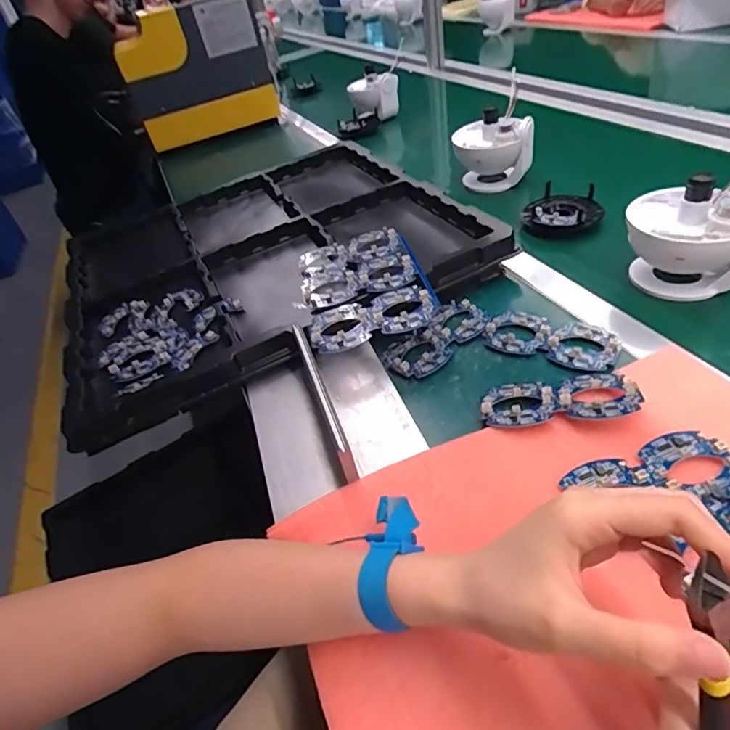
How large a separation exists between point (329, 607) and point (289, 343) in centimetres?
28.6

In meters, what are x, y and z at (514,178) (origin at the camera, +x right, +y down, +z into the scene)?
(0.234, -0.292, 0.775)

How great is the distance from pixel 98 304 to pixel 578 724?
0.674 m

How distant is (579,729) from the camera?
0.862ft

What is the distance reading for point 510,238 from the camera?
1.877 feet

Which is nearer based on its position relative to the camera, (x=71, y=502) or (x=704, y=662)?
(x=704, y=662)

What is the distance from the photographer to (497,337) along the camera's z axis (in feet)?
1.677

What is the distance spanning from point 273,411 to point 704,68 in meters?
1.488

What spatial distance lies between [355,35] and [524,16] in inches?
37.43

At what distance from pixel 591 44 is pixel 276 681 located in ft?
6.226

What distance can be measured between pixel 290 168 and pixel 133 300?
1.330 ft

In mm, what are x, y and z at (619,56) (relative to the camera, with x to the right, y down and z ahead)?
(788, -956, 1528)

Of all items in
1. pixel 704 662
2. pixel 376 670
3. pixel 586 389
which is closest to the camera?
pixel 704 662

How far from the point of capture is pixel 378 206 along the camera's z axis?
0.743 meters

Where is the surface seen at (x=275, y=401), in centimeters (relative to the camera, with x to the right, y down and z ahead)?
(-9.1, 3.7, 50.1)

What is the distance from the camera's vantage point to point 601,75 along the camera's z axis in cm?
161.1

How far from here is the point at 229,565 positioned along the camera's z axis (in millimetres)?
328

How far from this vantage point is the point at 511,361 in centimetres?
49.1

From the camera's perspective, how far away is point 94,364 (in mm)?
567

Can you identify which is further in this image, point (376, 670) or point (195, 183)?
point (195, 183)

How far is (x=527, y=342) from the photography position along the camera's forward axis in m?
0.500

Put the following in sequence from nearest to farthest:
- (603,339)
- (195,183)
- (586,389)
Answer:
(586,389), (603,339), (195,183)
